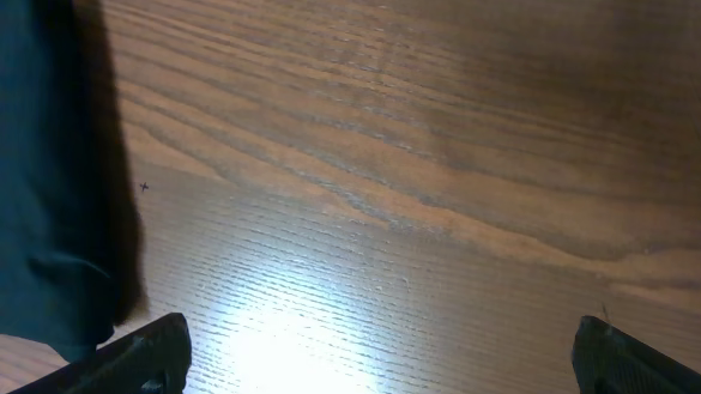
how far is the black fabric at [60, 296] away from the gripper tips 0.253 m
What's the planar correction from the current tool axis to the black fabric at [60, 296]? left 0.204 m, then down 0.084 m
